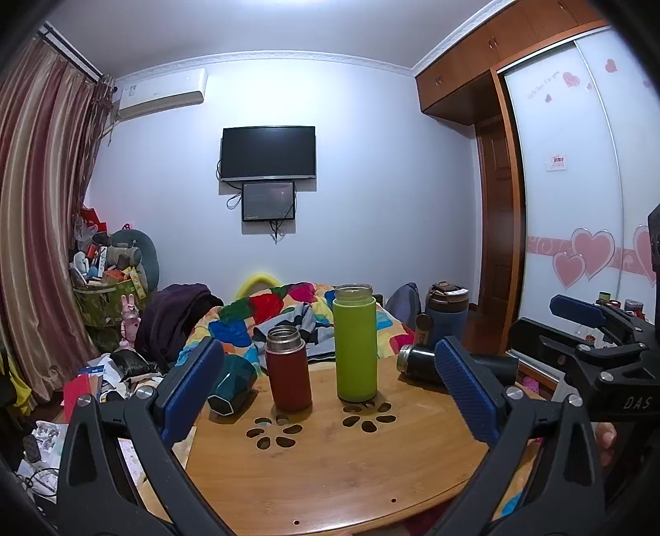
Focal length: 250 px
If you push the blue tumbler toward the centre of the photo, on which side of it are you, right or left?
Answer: right
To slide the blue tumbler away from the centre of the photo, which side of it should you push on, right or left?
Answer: left
